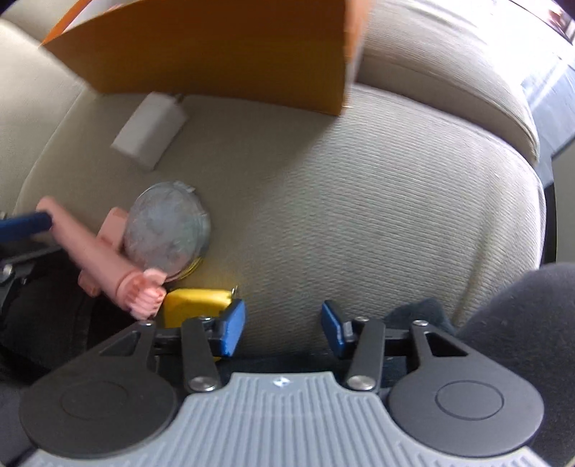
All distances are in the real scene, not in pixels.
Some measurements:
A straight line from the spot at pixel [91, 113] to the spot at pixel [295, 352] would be 35 cm long.
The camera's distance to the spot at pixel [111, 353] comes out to 7 cm.
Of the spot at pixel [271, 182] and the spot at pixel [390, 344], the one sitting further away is the spot at pixel [271, 182].
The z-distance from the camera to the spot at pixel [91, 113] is 24 cm.
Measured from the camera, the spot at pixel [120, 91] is 23 cm away.
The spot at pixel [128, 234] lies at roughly 19 cm from the camera.
